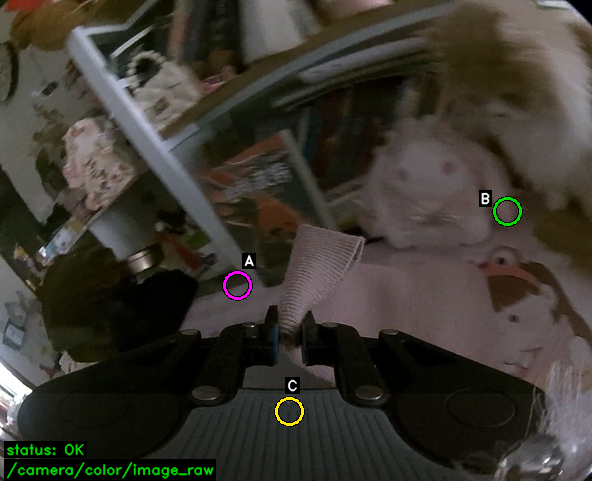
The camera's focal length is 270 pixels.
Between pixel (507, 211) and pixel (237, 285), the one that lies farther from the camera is pixel (237, 285).
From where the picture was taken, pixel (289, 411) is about 50 millimetres away.
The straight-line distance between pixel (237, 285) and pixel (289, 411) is 515 millimetres.
